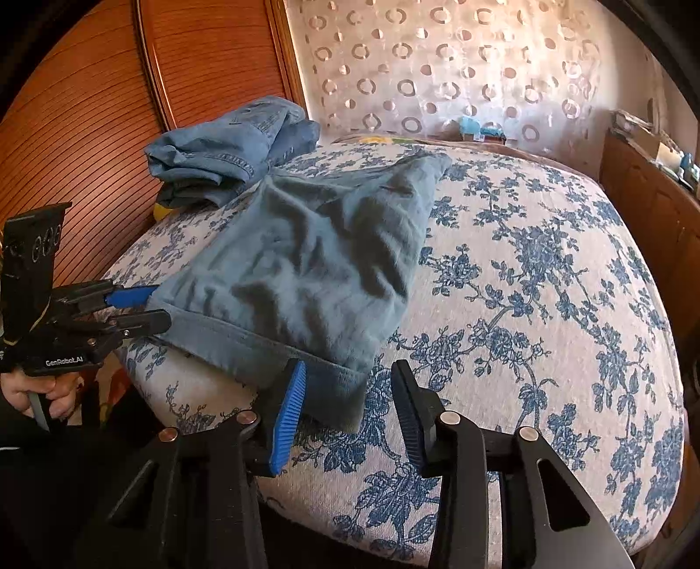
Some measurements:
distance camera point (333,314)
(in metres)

0.158 metres

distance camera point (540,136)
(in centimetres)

136.9 centimetres

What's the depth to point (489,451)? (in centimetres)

6.3 centimetres

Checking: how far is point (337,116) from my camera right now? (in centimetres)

199.9 centimetres

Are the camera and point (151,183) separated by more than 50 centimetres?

Yes

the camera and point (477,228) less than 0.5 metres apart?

Yes

